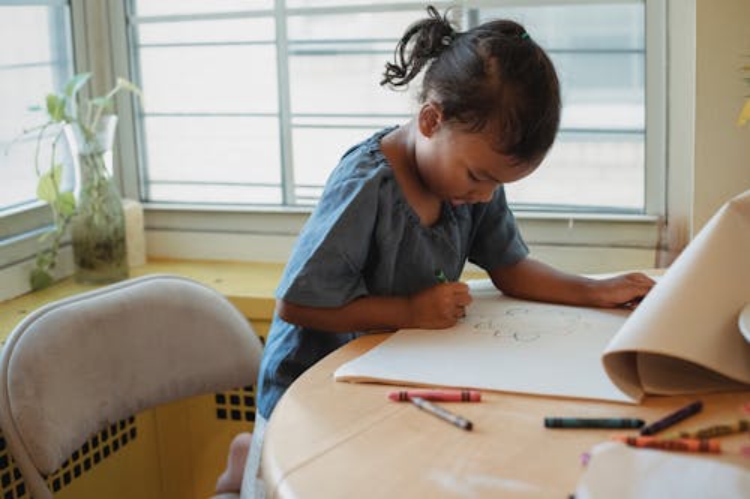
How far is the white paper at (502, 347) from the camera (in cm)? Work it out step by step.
Edges: (334, 377), (634, 400)
True size ≈ 34.2 cm
Apparent size = √((634 - 334)² + (400 - 377)²) = 301 px
Focal length ≈ 1090 px
Distance from the camera = focal length · true size / apparent size = 1090 · 34.2 / 301 = 123.8 cm
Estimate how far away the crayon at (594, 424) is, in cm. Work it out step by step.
Edges: (543, 423), (645, 423)
True size ≈ 9.7 cm
Apparent size = 645 - 543 = 102 px
Distance from the camera = focal length · true size / apparent size = 1090 · 9.7 / 102 = 103.7 cm
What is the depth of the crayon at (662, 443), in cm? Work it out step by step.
Edges: (616, 440), (721, 447)
True size ≈ 9.2 cm
Apparent size = √((721 - 616)² + (447 - 440)²) = 105 px
Distance from the camera = focal length · true size / apparent size = 1090 · 9.2 / 105 = 95.5 cm
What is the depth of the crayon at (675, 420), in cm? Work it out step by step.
Edges: (641, 435), (703, 403)
True size ≈ 6.6 cm
Apparent size = √((703 - 641)² + (435 - 403)²) = 70 px
Distance from the camera = focal length · true size / apparent size = 1090 · 6.6 / 70 = 102.8 cm
